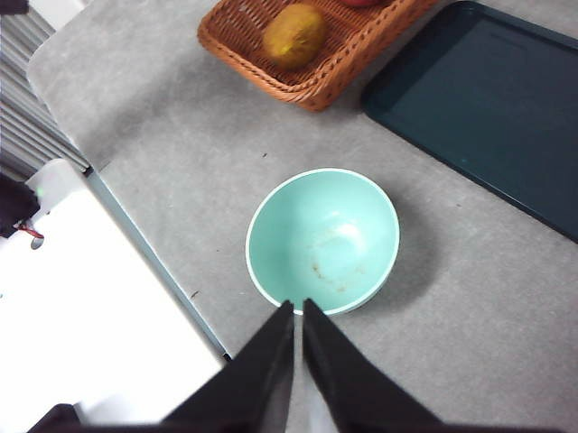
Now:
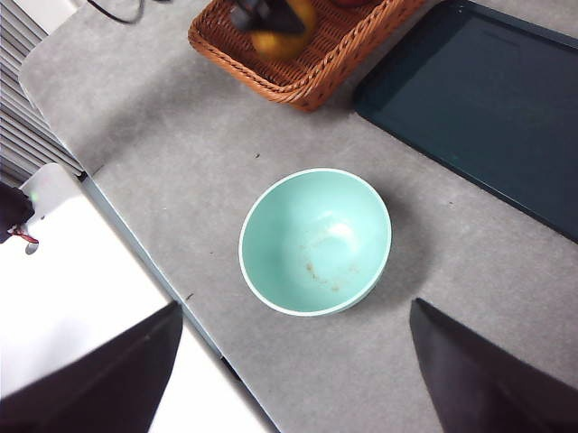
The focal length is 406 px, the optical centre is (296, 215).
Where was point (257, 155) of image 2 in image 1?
[264, 154]
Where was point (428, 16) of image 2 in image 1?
[438, 18]
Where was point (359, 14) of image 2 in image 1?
[368, 15]
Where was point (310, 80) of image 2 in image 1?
[319, 80]
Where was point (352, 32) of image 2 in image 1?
[361, 33]
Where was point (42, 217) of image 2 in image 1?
[48, 213]
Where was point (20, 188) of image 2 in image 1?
[25, 183]
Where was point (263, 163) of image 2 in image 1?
[270, 162]
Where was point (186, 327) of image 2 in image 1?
[191, 324]
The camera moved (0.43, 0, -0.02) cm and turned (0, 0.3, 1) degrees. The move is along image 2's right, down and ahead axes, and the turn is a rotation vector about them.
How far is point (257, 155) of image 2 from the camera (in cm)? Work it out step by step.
Same point in image 1: (264, 154)
Lens distortion: small
Without the rotation = (264, 154) rotated by (0, -0.3, -1) degrees = (261, 155)
Disparity in x = 261 − 257 = 4 px, too small to triangulate
Depth ≈ 42.7 cm
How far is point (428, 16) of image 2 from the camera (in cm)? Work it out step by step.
Same point in image 1: (438, 18)
Lens distortion: small
Without the rotation = (438, 18) rotated by (0, -0.3, -1) degrees = (432, 16)
Disparity in x = 432 − 428 = 4 px, too small to triangulate
Depth ≈ 42.3 cm
